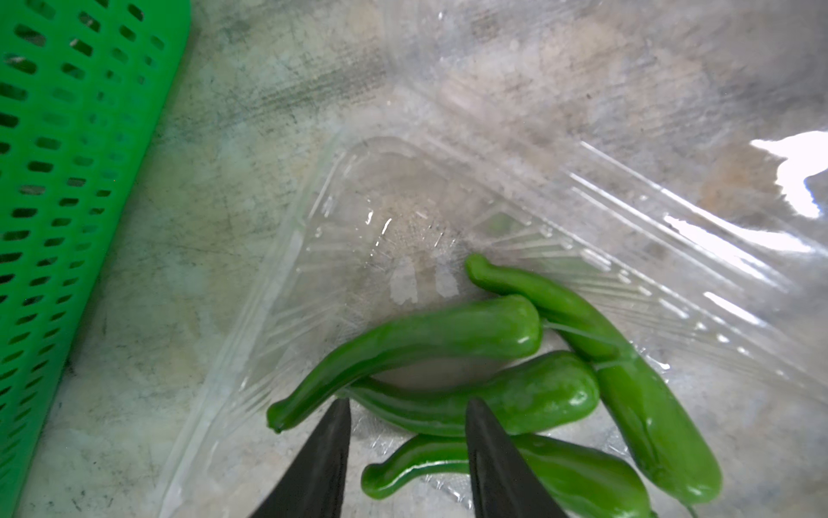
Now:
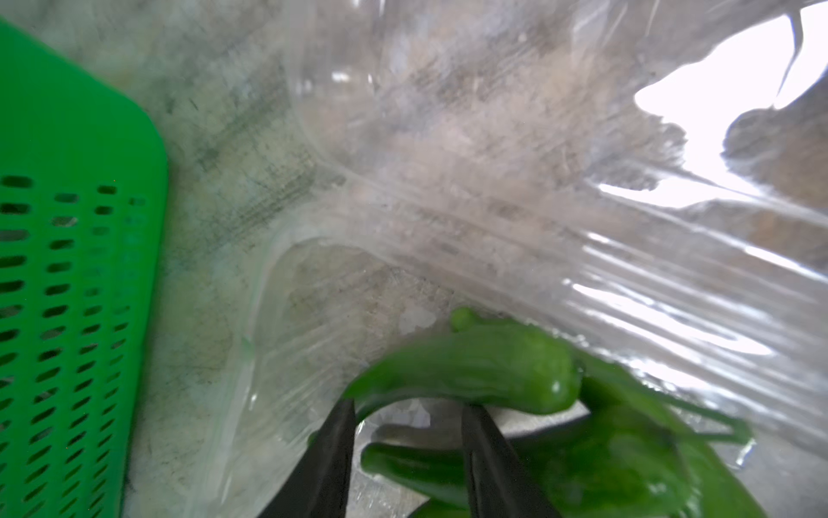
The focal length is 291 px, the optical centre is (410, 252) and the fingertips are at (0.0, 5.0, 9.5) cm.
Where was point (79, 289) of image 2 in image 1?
[84, 109]
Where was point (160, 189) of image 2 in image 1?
[179, 45]
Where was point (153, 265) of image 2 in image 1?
[155, 123]
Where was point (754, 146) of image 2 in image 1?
[713, 133]
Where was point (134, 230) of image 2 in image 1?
[148, 72]
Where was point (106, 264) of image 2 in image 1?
[115, 95]
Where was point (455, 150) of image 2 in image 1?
[488, 82]
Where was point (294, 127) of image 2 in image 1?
[339, 22]
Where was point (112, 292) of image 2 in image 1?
[113, 131]
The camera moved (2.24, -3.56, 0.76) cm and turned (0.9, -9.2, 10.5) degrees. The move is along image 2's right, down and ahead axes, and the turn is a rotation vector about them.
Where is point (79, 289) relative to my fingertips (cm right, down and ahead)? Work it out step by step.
Match in image 1: (84, 109)
Lens distortion: small, but non-square pixels can throw off triangulation
Estimated depth ≈ 10.9 cm
Right of the camera = (x - centre x) * depth / focal length = (79 - 410) * 10.9 / 291 = -12.4 cm
Down from the camera = (y - centre y) * depth / focal length = (289 - 252) * 10.9 / 291 = 1.4 cm
From the fingertips = (right, down, depth) - fingertips = (-12.4, 1.4, 10.9) - (0.0, 5.0, 9.5) = (-12.4, -3.6, 1.4) cm
Between the fingers? no
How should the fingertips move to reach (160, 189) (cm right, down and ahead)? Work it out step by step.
Match in image 1: (179, 45)
Lens distortion: small, but non-square pixels can throw off triangulation
Estimated depth ≈ 12.9 cm
Right of the camera ≈ -11.1 cm
Down from the camera ≈ -2.6 cm
From the fingertips = (right, down, depth) - fingertips = (-11.1, -2.6, 12.9) - (0.0, 5.0, 9.5) = (-11.1, -7.6, 3.4) cm
Between the fingers? no
